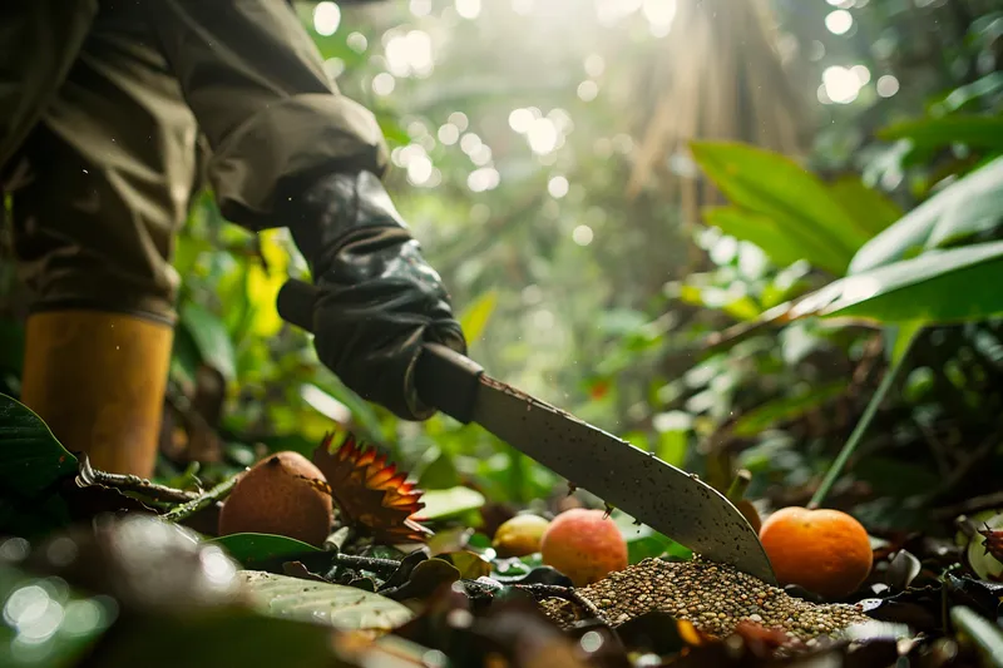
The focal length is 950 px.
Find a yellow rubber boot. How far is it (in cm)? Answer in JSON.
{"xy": [99, 384], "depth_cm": 91.6}
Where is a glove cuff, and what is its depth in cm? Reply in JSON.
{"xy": [339, 214], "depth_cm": 85.4}
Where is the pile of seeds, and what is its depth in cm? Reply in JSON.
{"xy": [703, 599], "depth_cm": 66.6}
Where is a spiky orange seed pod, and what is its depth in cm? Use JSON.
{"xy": [371, 491], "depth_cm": 77.7}
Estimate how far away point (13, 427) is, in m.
0.623
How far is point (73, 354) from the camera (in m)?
0.916
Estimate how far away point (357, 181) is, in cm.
87.5
